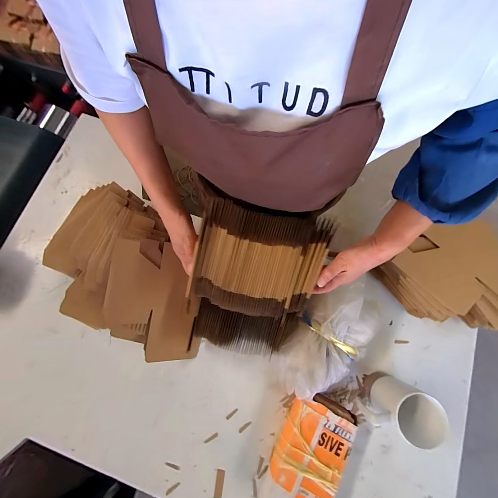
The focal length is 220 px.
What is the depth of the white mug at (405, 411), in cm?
42.6
